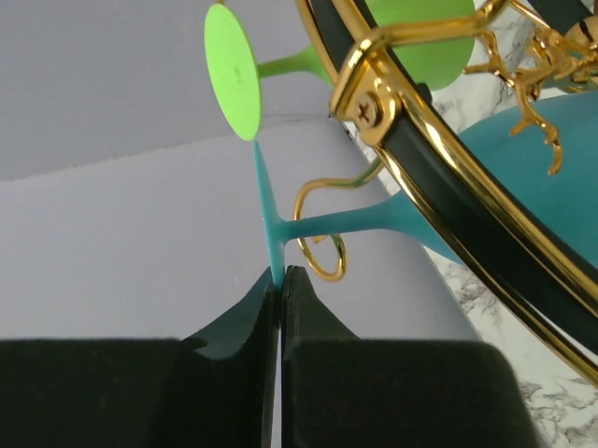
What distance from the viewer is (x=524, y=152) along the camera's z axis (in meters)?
0.130

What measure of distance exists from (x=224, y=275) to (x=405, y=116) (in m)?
0.436

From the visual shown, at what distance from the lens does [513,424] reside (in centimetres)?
2.9

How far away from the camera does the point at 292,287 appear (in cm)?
11.6

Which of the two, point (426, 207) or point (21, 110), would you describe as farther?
point (21, 110)

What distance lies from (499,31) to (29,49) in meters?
0.476

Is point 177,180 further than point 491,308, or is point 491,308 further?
point 177,180

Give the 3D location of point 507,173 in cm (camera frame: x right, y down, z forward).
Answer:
(7.3, -2.0, 13.0)

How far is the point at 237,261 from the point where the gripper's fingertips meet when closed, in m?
0.357

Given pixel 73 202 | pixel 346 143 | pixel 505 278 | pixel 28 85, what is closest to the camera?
pixel 505 278

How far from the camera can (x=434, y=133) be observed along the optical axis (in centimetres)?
7.1

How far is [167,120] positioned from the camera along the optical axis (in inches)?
21.22

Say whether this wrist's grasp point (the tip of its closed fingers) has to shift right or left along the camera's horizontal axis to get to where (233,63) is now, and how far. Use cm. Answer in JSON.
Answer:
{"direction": "left", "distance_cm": 3.3}

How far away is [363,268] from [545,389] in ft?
0.827

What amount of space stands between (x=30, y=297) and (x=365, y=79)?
19.30 inches

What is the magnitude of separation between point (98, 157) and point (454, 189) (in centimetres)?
57.5

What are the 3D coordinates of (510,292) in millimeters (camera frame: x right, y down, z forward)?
(41, 13, 72)

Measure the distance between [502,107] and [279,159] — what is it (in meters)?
0.343

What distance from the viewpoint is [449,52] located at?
0.243 m

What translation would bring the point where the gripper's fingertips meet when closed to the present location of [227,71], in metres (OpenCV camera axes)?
(-0.039, -0.115, 0.075)

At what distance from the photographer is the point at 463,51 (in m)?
0.250

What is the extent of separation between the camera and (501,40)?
34.1cm

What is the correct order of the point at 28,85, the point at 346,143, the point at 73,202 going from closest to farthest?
the point at 28,85, the point at 73,202, the point at 346,143

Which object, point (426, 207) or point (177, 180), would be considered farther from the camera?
point (177, 180)

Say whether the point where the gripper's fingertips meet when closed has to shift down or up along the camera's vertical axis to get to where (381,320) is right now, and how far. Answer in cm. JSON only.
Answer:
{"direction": "down", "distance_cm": 10.5}

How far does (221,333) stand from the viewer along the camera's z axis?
80 millimetres

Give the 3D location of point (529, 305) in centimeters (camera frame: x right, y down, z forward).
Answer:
(4.4, 1.5, 7.1)
